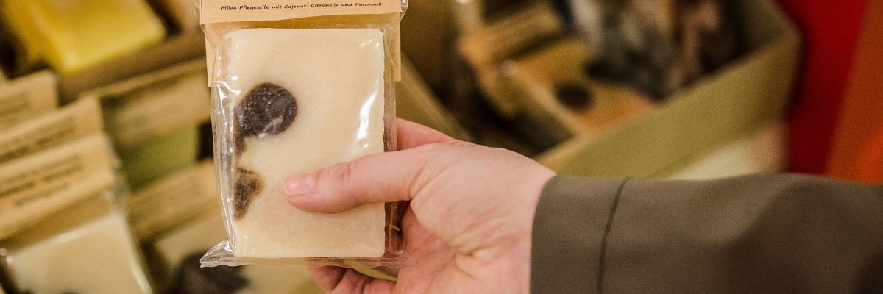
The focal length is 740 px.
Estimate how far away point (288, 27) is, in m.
0.283
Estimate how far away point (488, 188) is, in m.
0.266
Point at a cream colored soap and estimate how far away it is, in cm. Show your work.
Position in the image: (307, 137)
Edges: (300, 256), (310, 30)
Size in the image = √((310 − 300)² + (256 − 30)²) = 226 px
Real size ≈ 8.4 cm
Depth = focal length × real size / size in the image = 740 × 8.4 / 226 = 27.5 cm
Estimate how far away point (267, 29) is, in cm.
27.4
